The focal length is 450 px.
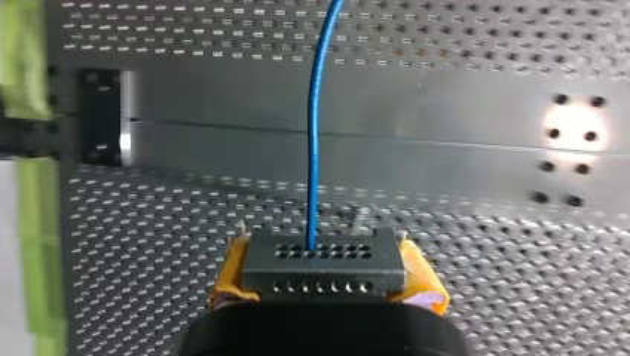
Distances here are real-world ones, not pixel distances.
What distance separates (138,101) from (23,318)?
0.308m

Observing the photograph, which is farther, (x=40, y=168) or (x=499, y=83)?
(x=40, y=168)

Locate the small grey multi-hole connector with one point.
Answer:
(324, 269)

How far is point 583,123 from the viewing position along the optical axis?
15.69 inches

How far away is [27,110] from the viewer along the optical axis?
0.478 metres

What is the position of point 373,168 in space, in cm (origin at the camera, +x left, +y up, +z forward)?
(-5.5, 2.2, 43.6)

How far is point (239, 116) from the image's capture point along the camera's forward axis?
44.6cm

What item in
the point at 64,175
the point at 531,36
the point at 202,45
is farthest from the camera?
the point at 64,175

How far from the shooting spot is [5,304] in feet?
1.762

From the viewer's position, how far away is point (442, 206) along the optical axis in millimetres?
433

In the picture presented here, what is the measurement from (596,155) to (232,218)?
0.351m

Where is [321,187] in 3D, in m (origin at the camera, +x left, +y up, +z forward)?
(-0.005, 0.003, 0.448)

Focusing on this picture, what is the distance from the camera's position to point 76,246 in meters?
0.505

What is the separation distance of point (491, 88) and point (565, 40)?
0.070m

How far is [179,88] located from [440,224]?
293 millimetres

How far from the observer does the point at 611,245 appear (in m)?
0.416

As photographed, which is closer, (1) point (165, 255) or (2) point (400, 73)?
(2) point (400, 73)

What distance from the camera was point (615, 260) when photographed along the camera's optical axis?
0.420 m
